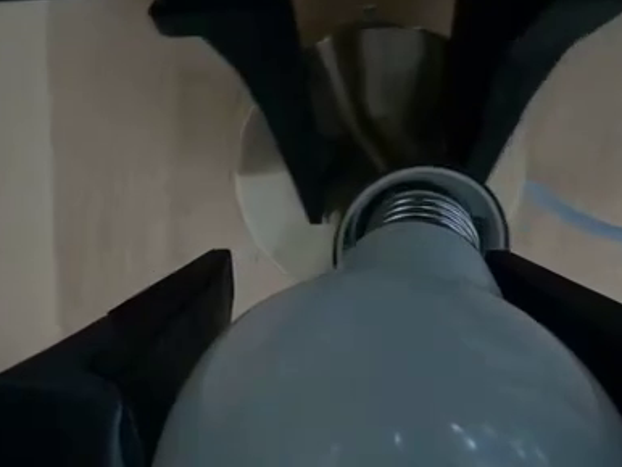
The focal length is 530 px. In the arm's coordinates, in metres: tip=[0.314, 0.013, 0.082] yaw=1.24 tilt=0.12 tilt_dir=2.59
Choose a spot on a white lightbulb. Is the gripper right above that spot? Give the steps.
White lightbulb: pixel (410, 355)
Where the gripper would land: (354, 253)
Offset right in the image ≈ 0.001 m
Offset up in the image ≈ 0.011 m, after correcting for the viewing angle (in raw pixels, the point is below the landing spot)
Image right, in the arm's axes = (cos(yaw), sin(yaw)) = (cos(1.24), sin(1.24)) = (0.325, 0.946)
Image up, in the arm's axes = (-sin(yaw), cos(yaw)) = (-0.946, 0.325)
Move = offset right · image right + offset up · image up = 0.001 · (0.325, 0.946) + 0.011 · (-0.946, 0.325) = (-0.010, 0.005) m
Target = tip + move = (0.314, 0.013) + (-0.010, 0.005) = (0.304, 0.018) m
Distance to move = √((-0.010)² + 0.005²) = 0.011 m
Lined up (within 0.02 m)? 0.011 < 0.02, so yes
